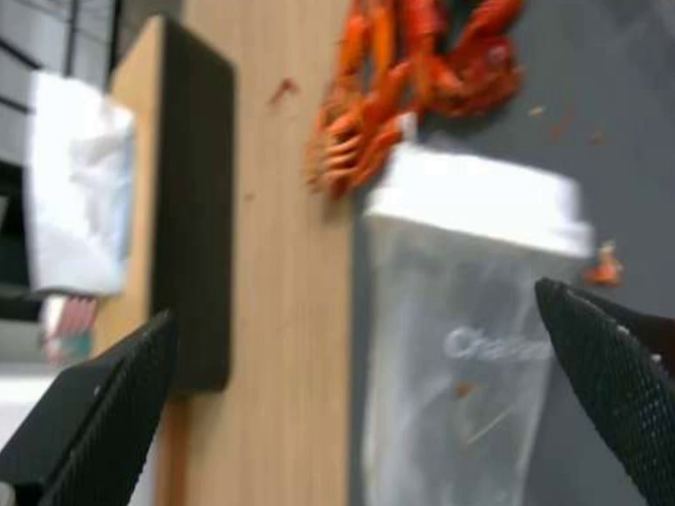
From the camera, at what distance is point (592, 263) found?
0.207 meters

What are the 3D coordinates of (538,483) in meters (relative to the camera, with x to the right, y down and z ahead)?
(0.099, 0.085, 0.214)

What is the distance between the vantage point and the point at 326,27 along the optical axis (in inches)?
13.36

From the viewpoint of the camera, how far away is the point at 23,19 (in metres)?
2.012

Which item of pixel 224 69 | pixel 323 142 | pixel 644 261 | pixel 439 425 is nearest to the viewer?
pixel 644 261

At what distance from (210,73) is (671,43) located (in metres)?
0.323

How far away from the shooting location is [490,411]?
23.2 centimetres

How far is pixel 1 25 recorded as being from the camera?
1937 mm

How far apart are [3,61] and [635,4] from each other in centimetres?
247.6

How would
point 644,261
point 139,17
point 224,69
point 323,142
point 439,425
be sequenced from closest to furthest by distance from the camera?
point 644,261 → point 439,425 → point 323,142 → point 224,69 → point 139,17

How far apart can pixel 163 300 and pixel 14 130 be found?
217.3cm

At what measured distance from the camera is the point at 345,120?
0.293 meters

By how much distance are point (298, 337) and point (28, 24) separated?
95.24 inches

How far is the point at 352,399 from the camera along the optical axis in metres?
0.288

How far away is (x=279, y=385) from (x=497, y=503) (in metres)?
0.168

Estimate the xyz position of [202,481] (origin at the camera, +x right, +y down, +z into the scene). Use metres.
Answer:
(-0.120, 0.152, 0.374)

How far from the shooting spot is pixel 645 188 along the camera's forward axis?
0.655 feet

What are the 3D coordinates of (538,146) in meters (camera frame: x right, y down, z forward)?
(0.104, -0.041, 0.229)

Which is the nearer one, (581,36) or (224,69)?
(581,36)

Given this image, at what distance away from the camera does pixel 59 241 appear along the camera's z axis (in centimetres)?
32.8

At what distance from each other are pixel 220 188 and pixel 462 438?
0.815 ft

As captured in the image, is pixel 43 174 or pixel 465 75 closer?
pixel 465 75

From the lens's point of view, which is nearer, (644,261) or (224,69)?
(644,261)
